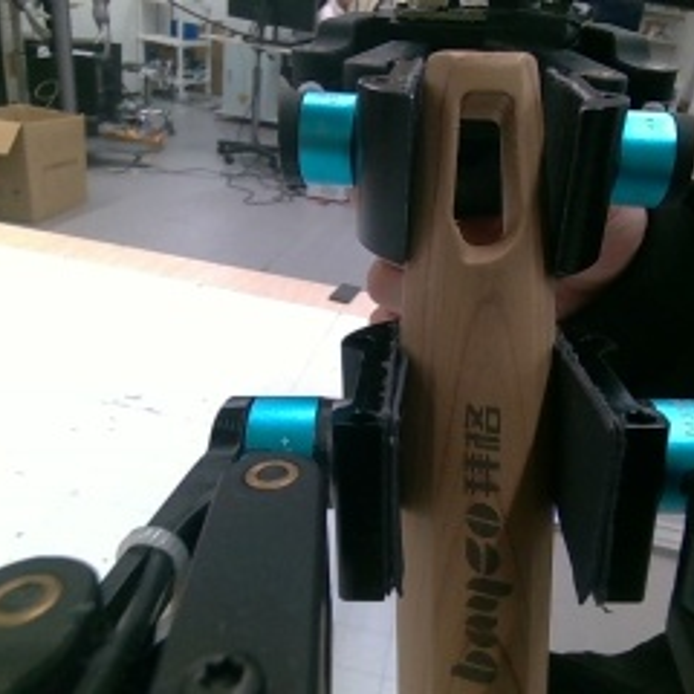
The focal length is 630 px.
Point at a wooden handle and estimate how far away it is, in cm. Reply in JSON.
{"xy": [475, 299], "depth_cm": 8.0}
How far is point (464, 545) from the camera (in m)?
0.08
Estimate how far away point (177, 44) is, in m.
4.51
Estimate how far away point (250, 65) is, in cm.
386.5
